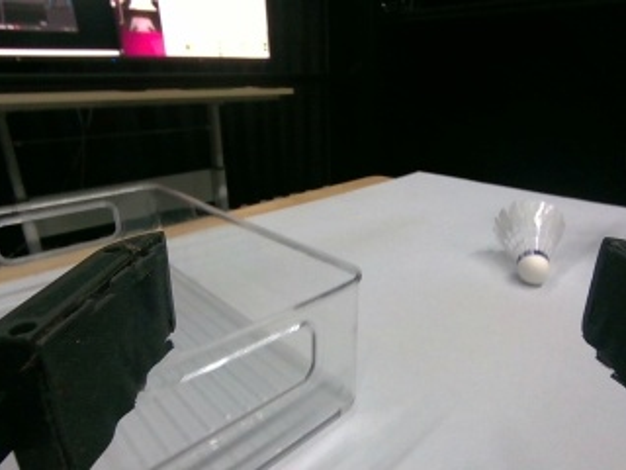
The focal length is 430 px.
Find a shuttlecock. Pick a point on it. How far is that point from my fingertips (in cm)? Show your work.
Where the fingertips would meet: at (374, 263), depth: about 11.4 cm
Shuttlecock: at (529, 224), depth: about 38.7 cm
Forward = object depth - fingertip depth = 38.7 - 11.4 = 27.3 cm
Right of the fingertips: about 16.4 cm
Down from the fingertips: about -1.8 cm
Straight-line distance = sqrt(forward^2 + right^2 + down^2) = sqrt(27.3^2 + 16.4^2 + (-1.8)^2) = 31.9 cm
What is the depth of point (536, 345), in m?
0.281
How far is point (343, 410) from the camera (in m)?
0.223
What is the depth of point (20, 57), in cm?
148.5
